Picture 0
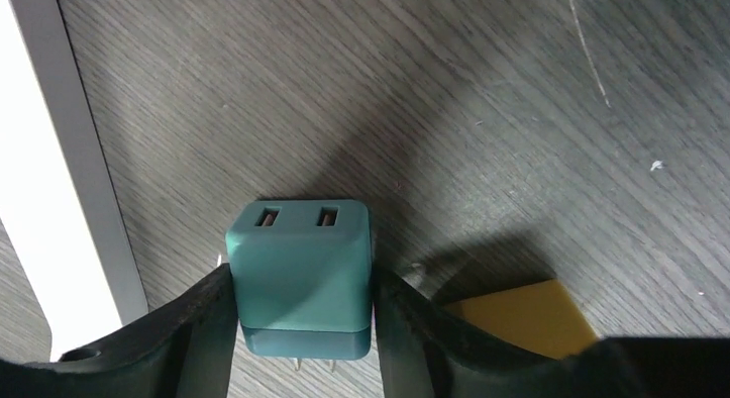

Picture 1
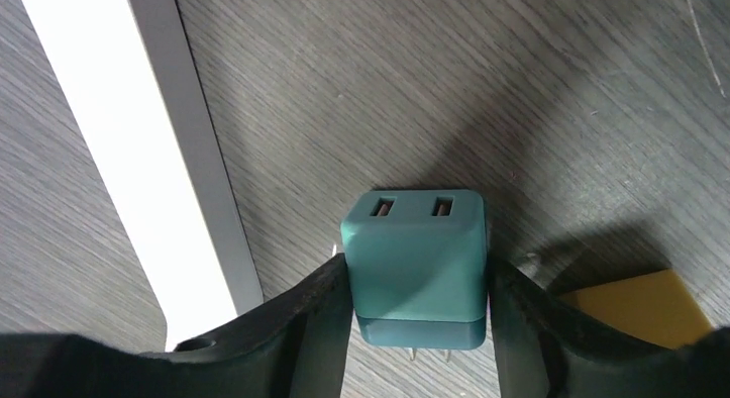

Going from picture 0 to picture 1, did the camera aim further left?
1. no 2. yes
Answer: 2.
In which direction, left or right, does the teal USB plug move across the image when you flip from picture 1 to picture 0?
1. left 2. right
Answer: 1.
